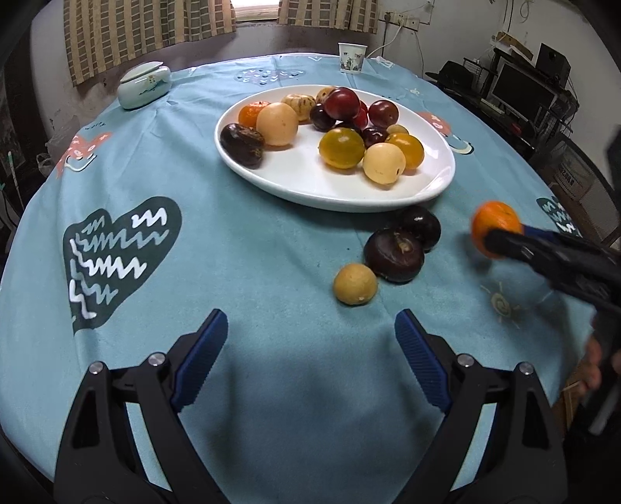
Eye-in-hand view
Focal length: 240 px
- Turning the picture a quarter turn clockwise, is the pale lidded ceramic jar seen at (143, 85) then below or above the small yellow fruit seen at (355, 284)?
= above
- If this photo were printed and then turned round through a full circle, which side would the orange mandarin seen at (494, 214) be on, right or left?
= right
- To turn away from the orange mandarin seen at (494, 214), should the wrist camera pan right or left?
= left
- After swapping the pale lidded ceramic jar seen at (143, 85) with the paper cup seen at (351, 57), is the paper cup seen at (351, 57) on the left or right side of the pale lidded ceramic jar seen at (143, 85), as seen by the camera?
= left
